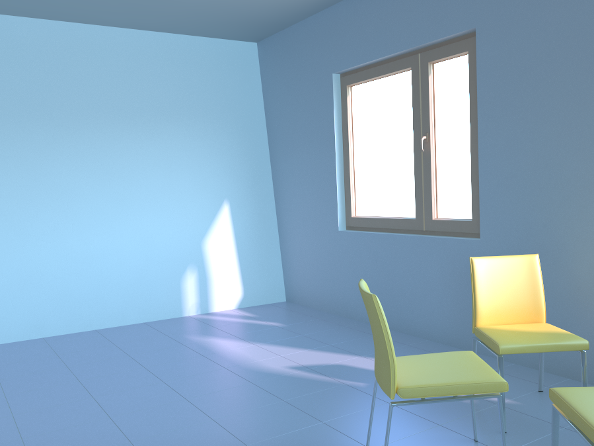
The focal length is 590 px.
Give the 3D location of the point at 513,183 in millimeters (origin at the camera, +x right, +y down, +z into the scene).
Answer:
(1232, -223, 3302)

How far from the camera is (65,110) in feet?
15.6

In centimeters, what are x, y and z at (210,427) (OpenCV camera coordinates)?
(-40, 94, 269)

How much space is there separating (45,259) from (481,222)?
128 inches

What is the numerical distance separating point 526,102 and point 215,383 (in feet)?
7.64

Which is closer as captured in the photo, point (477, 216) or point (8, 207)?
point (477, 216)

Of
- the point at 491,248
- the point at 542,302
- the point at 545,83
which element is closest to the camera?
the point at 542,302

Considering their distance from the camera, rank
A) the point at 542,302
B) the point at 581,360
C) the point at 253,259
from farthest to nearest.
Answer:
the point at 253,259, the point at 542,302, the point at 581,360

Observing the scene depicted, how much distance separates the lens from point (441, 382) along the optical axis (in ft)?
6.65

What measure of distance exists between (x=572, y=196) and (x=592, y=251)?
30cm

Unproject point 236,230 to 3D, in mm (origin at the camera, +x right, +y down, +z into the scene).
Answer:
(-554, 71, 5424)

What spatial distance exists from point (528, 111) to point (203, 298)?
3.18 meters

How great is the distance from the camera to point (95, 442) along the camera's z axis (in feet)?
8.48

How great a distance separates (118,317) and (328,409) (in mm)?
2616

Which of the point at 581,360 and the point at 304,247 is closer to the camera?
the point at 581,360

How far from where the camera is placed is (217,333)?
4.45 m

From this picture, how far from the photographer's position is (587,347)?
7.99 feet

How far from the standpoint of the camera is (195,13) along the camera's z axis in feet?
15.6

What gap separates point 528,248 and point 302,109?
2.53 meters

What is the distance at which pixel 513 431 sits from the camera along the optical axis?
2467mm

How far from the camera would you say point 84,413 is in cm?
294

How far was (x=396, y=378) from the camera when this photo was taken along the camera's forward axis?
2.02 metres
